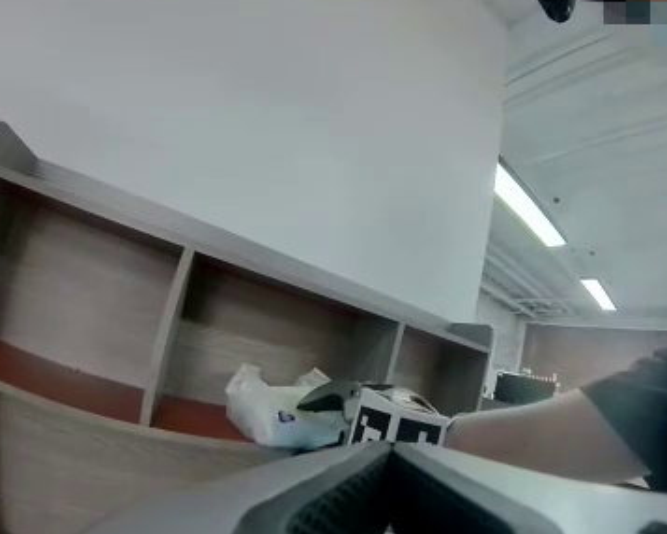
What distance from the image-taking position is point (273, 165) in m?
0.51

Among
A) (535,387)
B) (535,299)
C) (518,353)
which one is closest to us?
(535,387)

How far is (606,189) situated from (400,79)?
2331 millimetres

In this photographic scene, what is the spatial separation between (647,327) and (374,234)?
204.33 inches

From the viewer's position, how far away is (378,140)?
0.62 meters

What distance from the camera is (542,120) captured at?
1542 mm

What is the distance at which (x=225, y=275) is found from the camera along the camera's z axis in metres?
0.46

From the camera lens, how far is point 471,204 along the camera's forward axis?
736mm

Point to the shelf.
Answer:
(71, 305)

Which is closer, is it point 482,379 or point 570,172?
point 482,379

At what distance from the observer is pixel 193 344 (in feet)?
1.38

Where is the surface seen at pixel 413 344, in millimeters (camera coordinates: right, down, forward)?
(176, 171, 588)

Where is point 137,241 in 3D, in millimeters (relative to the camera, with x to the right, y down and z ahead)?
(-279, -42, 378)

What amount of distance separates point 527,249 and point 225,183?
3610mm

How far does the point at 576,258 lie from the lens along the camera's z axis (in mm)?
2781

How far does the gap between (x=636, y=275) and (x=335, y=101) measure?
4271 millimetres

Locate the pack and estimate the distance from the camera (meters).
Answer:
[275, 404], 0.327 meters

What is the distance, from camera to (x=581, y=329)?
356.6 centimetres

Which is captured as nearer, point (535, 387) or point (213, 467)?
point (213, 467)
